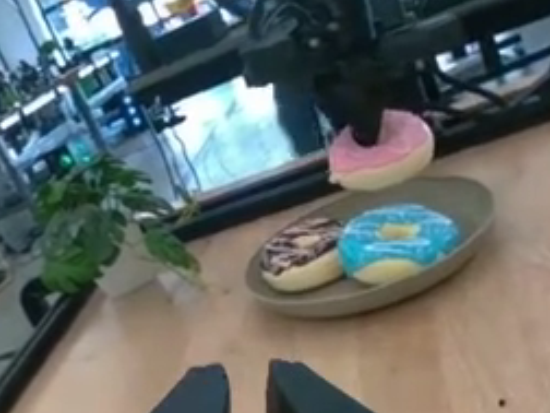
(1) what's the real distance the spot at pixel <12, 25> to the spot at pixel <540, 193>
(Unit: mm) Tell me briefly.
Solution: Looks like 4820 millimetres.
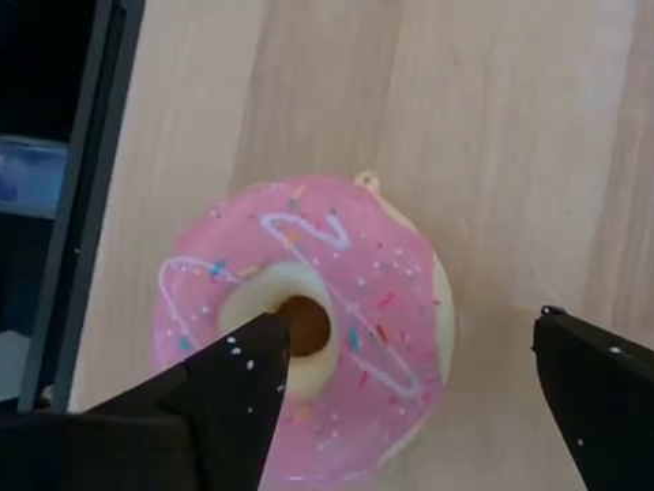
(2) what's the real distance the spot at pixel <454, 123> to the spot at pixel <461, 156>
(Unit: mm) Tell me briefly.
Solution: Looks like 11 millimetres.
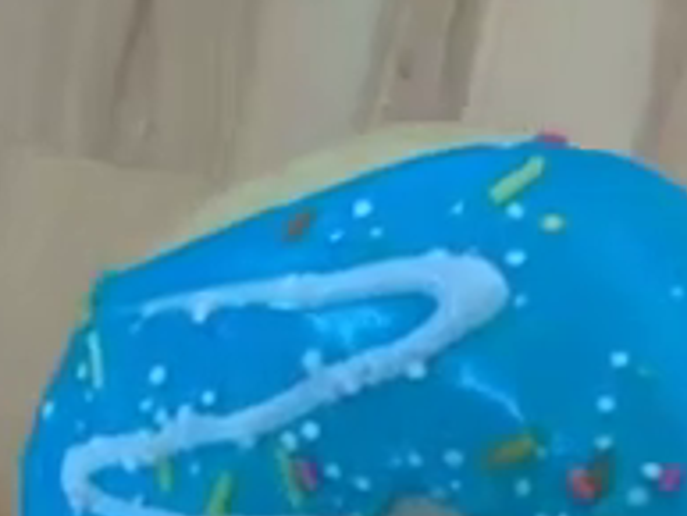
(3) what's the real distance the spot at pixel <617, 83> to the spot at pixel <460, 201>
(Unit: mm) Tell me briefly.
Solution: Looks like 174 millimetres.
